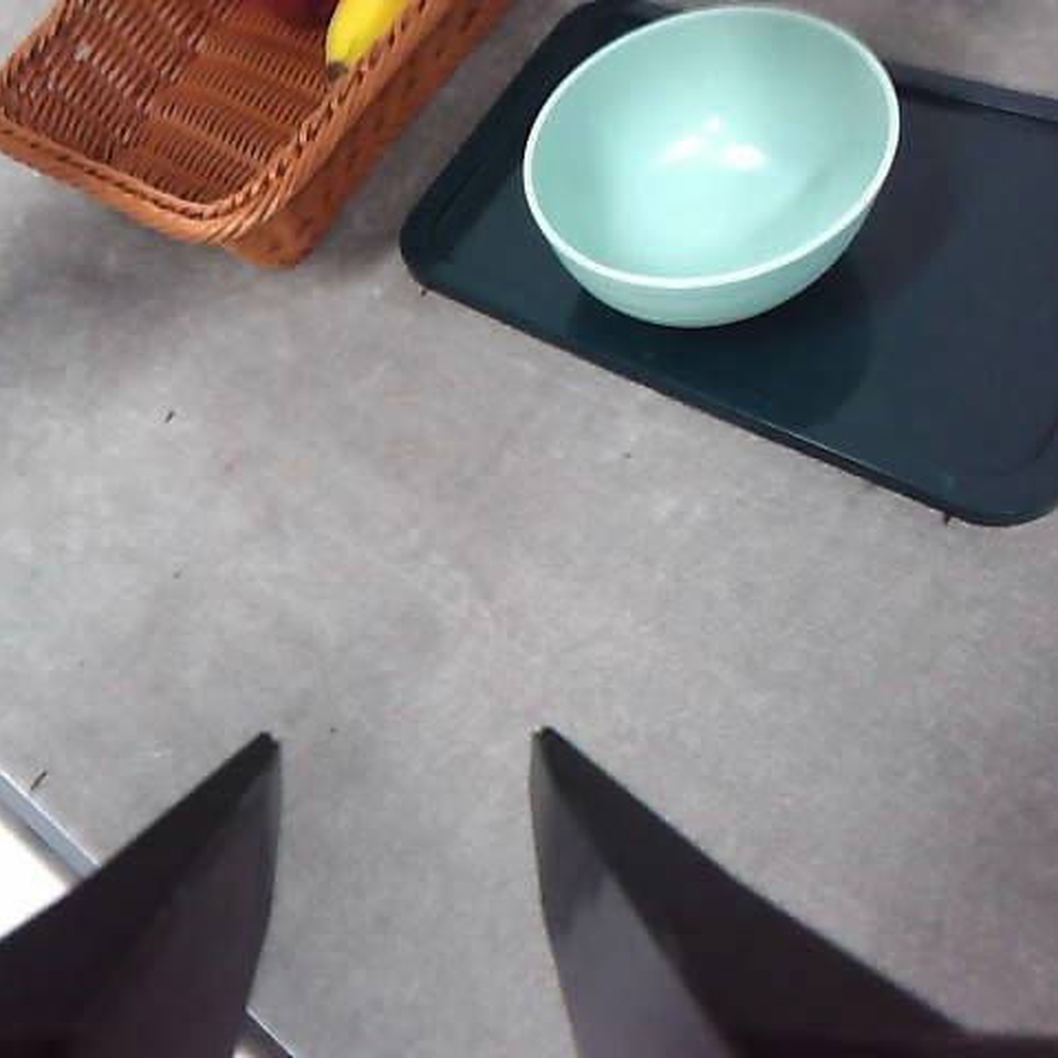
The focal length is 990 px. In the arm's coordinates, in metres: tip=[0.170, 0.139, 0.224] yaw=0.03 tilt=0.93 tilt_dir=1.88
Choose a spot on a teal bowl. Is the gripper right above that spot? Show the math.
Teal bowl: pixel (708, 159)
Spot straight below the gripper: (633, 953)
Offset right in the picture ≈ 0.060 m
Offset up in the picture ≈ 0.280 m
Picture right, in the arm's axes = (cos(yaw), sin(yaw)) = (cos(0.03), sin(0.03)) = (1.000, 0.030)
Picture up, in the arm's axes = (-sin(yaw), cos(yaw)) = (-0.030, 1.000)
Move = offset right × picture right + offset up × picture up = 0.060 × (1.000, 0.030) + 0.280 × (-0.030, 1.000) = (0.052, 0.282) m
Goal = tip + move = (0.170, 0.139) + (0.052, 0.282) = (0.222, 0.421) m
Length of the move = √(0.052² + 0.282²) = 0.287 m
Lined up (within 0.02 m)? 0.287 ≥ 0.02, so no
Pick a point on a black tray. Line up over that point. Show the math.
Black tray: pixel (929, 369)
Spot straight below the gripper: (633, 953)
Offset right in the picture ≈ 0.116 m
Offset up in the picture ≈ 0.177 m
Picture right, in the arm's axes = (cos(yaw), sin(yaw)) = (cos(0.03), sin(0.03)) = (1.000, 0.030)
Picture up, in the arm's axes = (-sin(yaw), cos(yaw)) = (-0.030, 1.000)
Move = offset right × picture right + offset up × picture up = 0.116 × (1.000, 0.030) + 0.177 × (-0.030, 1.000) = (0.111, 0.180) m
Goal = tip + move = (0.170, 0.139) + (0.111, 0.180) = (0.281, 0.319) m
Length of the move = √(0.111² + 0.180²) = 0.211 m
Lined up before the move (within 0.02 m)? 0.211 ≥ 0.02, so no
